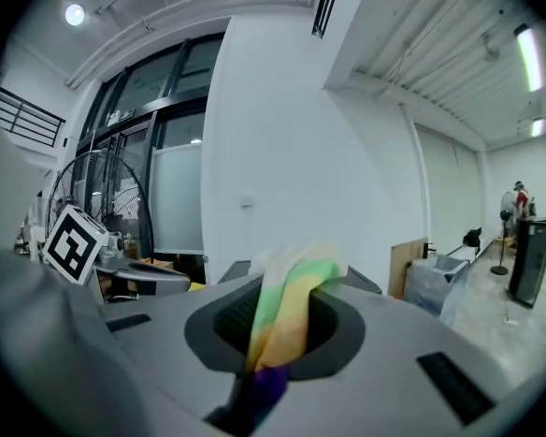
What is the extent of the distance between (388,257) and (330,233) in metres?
0.74

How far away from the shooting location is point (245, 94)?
1062mm

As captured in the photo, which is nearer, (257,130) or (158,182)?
(257,130)

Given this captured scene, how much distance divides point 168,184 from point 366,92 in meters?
2.56

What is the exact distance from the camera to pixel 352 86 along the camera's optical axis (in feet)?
3.43

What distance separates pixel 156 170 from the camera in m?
1.40

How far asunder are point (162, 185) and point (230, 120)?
1.09 meters

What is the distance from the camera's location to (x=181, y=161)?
1395mm

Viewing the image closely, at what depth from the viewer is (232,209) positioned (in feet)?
3.60

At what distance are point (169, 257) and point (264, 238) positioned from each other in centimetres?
123.1

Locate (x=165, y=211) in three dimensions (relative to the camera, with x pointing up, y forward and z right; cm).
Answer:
(5.6, 140.7, -123.0)

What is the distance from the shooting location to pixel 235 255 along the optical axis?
1.11m

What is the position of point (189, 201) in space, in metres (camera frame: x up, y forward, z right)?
(0.170, 1.406, -0.903)

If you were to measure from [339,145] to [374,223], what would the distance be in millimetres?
792

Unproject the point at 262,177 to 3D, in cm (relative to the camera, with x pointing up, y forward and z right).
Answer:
(32.7, 109.6, -8.7)

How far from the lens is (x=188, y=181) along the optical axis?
139.9cm

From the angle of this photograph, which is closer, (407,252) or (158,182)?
(407,252)

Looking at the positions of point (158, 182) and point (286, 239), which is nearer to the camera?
point (286, 239)

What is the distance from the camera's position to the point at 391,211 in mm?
1154

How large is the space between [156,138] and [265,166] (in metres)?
1.62

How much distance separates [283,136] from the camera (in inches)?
42.90
